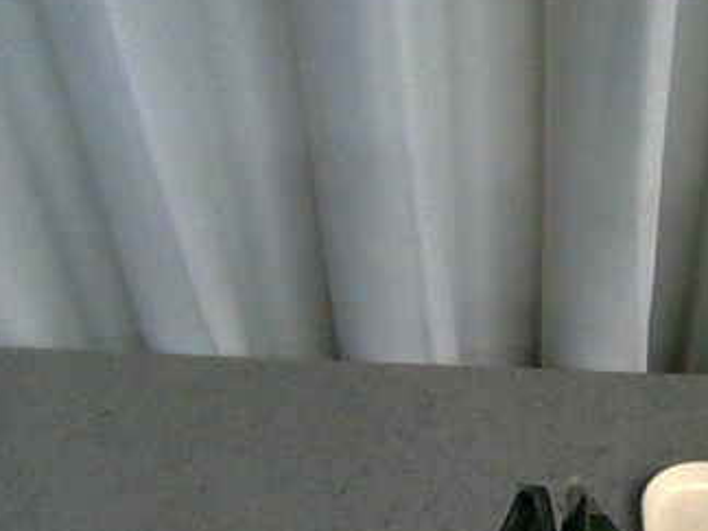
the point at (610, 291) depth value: 50 cm
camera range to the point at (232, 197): 54 cm
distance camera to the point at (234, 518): 44 cm
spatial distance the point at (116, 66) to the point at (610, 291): 29 cm
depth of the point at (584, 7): 42 cm
